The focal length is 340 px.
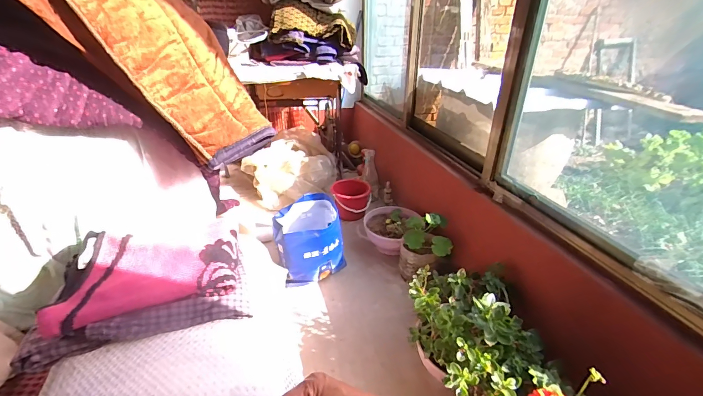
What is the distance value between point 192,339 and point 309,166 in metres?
1.719

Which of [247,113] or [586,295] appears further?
[586,295]

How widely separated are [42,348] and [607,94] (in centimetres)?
225.4

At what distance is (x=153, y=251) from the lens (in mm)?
572

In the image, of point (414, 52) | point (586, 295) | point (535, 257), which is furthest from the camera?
point (414, 52)

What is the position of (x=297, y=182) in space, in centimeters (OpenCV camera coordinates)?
(-32.7, -9.6, 204.9)

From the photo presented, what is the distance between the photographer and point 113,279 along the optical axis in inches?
20.68

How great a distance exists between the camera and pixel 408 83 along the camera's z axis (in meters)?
1.937

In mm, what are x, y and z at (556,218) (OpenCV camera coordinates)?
(619, 63, 1021)

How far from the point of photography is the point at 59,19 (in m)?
0.548

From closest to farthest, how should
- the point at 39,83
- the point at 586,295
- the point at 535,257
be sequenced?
the point at 39,83 → the point at 586,295 → the point at 535,257

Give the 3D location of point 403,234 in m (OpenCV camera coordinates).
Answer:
(0.223, 0.155, 1.445)

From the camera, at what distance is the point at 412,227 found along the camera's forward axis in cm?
143.8

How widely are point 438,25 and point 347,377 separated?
2.522m

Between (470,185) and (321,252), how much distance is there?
66.6 centimetres

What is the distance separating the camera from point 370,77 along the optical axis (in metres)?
2.789

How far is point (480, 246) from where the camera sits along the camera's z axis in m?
1.383

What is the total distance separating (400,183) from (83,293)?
196.4 cm

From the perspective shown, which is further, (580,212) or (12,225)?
(580,212)

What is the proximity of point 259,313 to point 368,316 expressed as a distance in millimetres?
422

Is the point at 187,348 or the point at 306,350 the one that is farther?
the point at 306,350

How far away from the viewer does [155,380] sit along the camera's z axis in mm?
437

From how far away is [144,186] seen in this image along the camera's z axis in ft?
2.175
